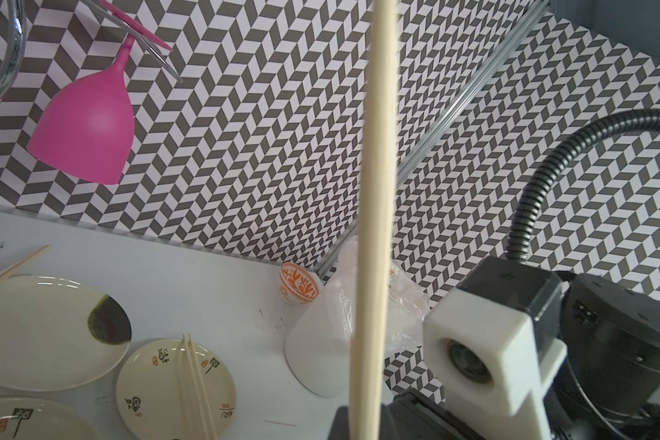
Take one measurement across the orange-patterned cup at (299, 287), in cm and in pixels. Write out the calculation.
Physical span ~ 9.7 cm
Edge pixels: (299, 265), (299, 304)
Apparent span = 304 - 265 = 39 px
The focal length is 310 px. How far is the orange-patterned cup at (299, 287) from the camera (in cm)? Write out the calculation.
Distance = focal length * physical span / apparent span = 310 * 9.7 / 39 = 77.1 cm
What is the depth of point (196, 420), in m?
0.413
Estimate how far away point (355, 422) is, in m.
0.068
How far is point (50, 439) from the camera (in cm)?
30.4
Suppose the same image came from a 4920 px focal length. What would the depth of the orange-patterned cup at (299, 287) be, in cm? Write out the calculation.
Distance = focal length * physical span / apparent span = 4920 * 9.7 / 39 = 1223.7 cm
